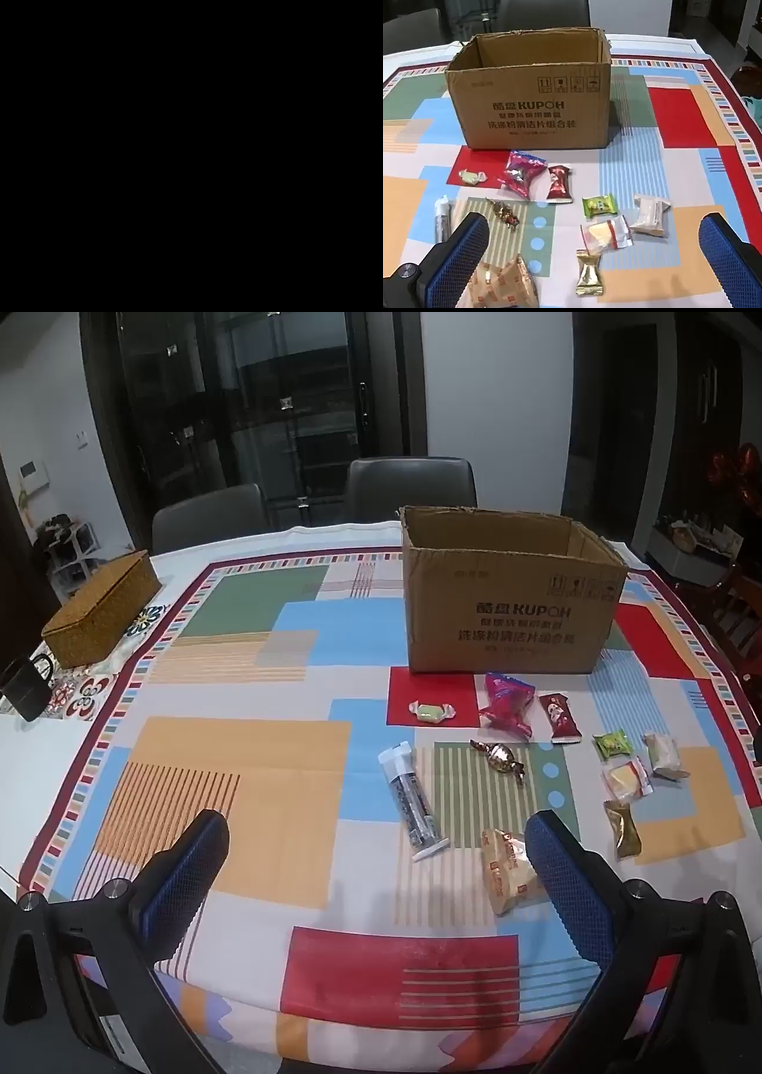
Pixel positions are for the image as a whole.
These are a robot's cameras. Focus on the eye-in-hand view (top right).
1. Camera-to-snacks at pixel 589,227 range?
Around 12.7in.
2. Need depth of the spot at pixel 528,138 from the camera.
Around 15.9in.
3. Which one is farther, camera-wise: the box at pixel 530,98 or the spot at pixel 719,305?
The box at pixel 530,98.
